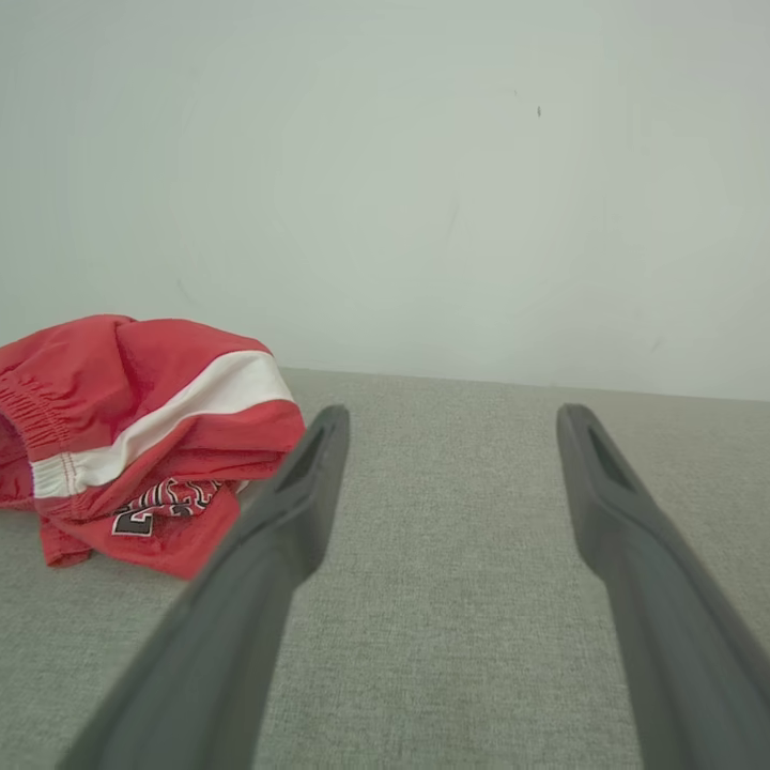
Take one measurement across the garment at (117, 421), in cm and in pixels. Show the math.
True size ≈ 12.2 cm
Edge pixels: (105, 553), (127, 318)
Apparent size = √((127 − 105)² + (553 − 318)²) = 236 px
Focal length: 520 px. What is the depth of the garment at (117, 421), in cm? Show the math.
Distance from the camera = focal length × true size / apparent size = 520 × 12.2 / 236 = 26.9 cm
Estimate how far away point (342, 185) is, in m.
0.576
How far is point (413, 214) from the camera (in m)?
0.589
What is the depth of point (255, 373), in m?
0.291
